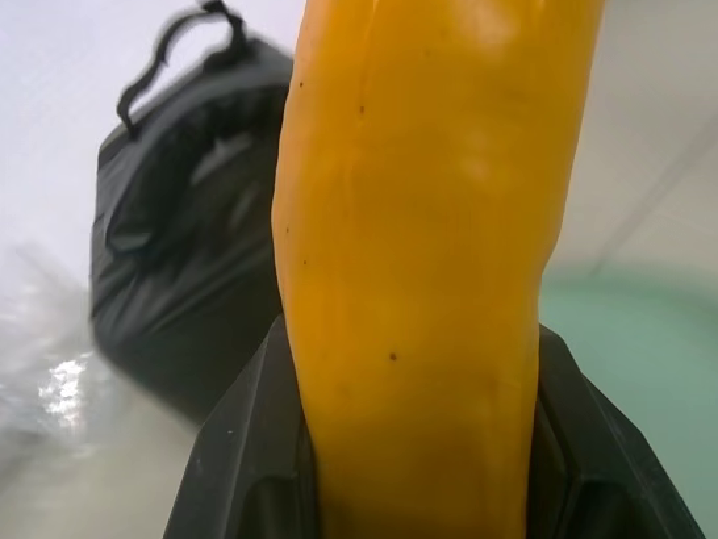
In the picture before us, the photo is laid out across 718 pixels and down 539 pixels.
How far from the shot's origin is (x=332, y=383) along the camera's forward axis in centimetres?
6.0

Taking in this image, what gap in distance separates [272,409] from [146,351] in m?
0.268

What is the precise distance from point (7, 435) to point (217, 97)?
30.5 centimetres

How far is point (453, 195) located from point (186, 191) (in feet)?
0.886

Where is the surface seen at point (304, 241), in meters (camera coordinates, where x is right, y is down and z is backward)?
(-0.006, -0.003, -0.061)

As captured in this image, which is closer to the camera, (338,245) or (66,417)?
(338,245)

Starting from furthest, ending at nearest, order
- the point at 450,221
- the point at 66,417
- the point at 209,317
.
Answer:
the point at 66,417 > the point at 209,317 > the point at 450,221

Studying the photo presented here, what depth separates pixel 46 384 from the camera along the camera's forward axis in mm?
390

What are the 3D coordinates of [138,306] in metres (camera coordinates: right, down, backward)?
(-0.123, 0.021, -0.288)

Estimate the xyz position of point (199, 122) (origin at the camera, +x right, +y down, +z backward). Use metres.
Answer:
(-0.089, -0.082, -0.288)

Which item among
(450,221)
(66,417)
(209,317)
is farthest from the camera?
(66,417)

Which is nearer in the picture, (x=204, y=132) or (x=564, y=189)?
(x=564, y=189)

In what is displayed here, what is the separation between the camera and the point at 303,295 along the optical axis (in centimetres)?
6.1

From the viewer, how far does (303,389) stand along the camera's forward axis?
0.063 m

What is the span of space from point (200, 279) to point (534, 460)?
0.239 meters

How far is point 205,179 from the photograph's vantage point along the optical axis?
0.298 metres

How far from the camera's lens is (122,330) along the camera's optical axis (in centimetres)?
29.5

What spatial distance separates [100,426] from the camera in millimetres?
374

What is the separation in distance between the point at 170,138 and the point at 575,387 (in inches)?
10.61

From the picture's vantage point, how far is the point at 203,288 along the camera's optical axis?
27.7 centimetres

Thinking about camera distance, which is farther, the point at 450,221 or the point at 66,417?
the point at 66,417

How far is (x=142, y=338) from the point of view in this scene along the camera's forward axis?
0.294 meters
